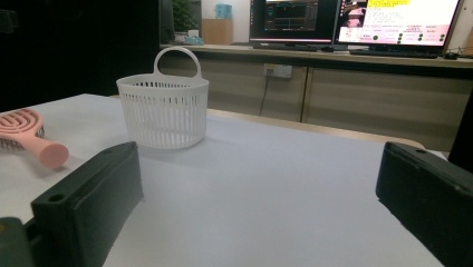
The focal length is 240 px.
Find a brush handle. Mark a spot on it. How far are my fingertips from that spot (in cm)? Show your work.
Where the fingertips would meet: at (255, 147), depth ≈ 11.2 cm
Brush handle: at (49, 151), depth ≈ 28.4 cm
Ahead = object depth - fingertip depth = 28.4 - 11.2 = 17.2 cm
Right of the fingertips ≈ -22.9 cm
Down from the fingertips ≈ 1.6 cm
Straight-line distance = sqrt(ahead^2 + right^2 + down^2) = sqrt(17.2^2 + (-22.9)^2 + 1.6^2) = 28.7 cm
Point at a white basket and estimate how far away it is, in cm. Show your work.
Position in the image: (163, 98)
Edges: (122, 109), (207, 90)
Span in pixels = sqrt((207 - 122)^2 + (109 - 90)^2) = 87 px
Physical span ≈ 12.8 cm
Depth = focal length * physical span / span in pixels = 240 * 12.8 / 87 = 35.3 cm
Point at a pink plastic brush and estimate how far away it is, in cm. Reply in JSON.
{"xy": [21, 121], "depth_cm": 36.6}
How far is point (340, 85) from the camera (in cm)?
141.1
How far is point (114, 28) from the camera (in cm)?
120.3
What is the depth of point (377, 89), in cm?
134.6
